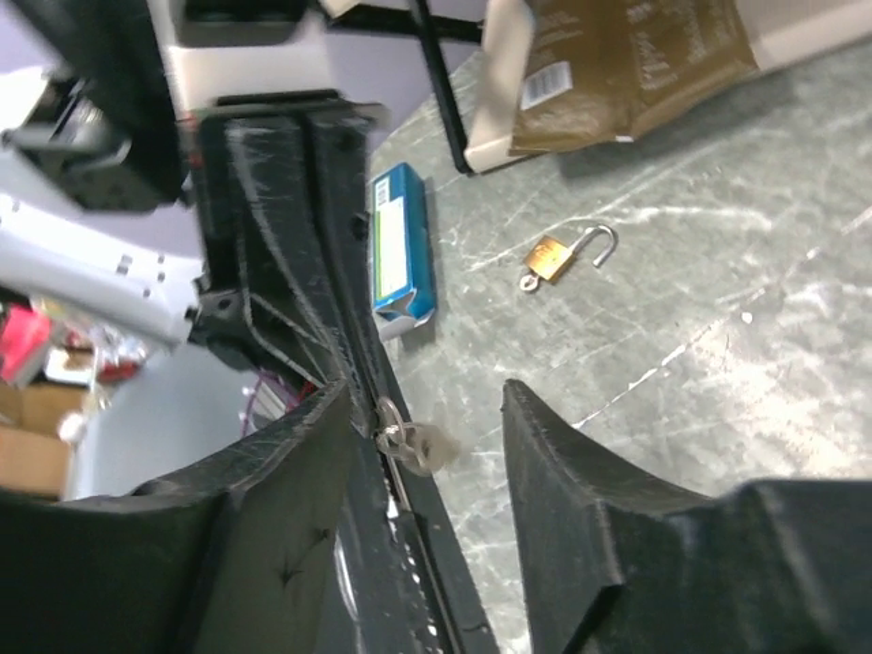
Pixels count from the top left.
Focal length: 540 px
Question: the fingertips are the origin. camera axes are x right, y down, z forward. where is the brass padlock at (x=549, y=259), in inches?
Answer: (3.6, -2.9, 11.8)

